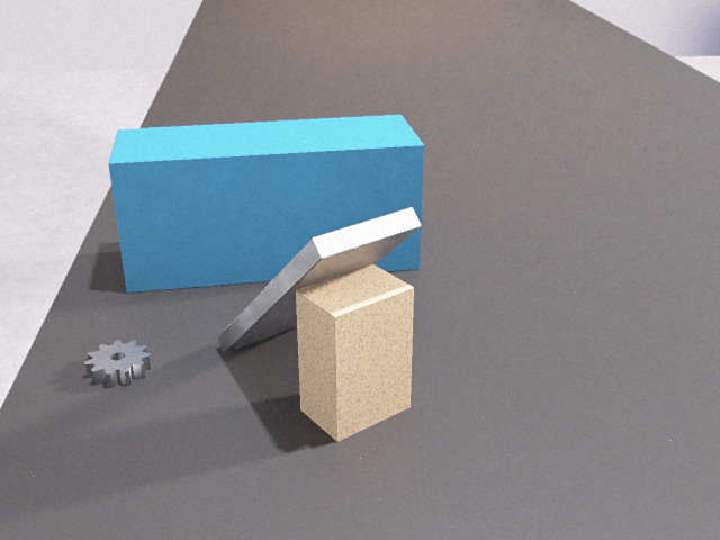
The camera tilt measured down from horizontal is 27°.
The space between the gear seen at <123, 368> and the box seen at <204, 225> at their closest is 7.7 centimetres.
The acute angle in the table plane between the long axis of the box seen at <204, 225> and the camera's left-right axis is 10°.
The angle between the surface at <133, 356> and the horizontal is 0°.
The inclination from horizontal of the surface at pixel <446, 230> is 0°.
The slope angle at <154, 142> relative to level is 0°.
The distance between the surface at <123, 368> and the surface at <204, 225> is 12.4 centimetres.
